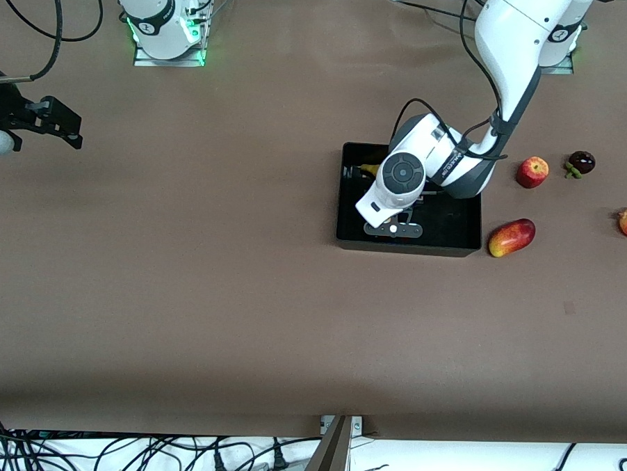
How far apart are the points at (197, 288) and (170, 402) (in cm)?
24.9
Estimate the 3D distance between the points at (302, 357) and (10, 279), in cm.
71.3
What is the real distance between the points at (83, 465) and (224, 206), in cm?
62.2
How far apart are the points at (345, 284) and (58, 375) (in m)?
0.661
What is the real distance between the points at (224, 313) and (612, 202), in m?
0.979
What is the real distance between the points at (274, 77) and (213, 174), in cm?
32.3
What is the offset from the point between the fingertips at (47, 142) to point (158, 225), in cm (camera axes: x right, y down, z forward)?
-1.4, 13.0, 42.5
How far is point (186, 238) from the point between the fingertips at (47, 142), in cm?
45.0
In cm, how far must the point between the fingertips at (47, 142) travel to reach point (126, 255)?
45.4
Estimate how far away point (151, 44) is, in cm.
122.4
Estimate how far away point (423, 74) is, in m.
1.248
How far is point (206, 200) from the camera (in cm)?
113.1
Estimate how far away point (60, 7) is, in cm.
131.6
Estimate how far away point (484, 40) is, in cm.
69.7
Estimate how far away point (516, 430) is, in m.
0.961
